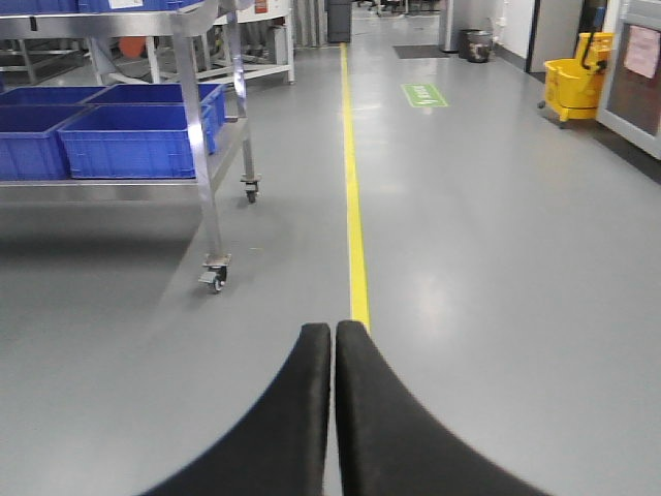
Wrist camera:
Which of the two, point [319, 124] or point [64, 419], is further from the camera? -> point [319, 124]
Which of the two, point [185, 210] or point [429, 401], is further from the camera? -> point [185, 210]
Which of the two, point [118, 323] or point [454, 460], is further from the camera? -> point [118, 323]
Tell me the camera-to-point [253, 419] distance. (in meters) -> 0.08
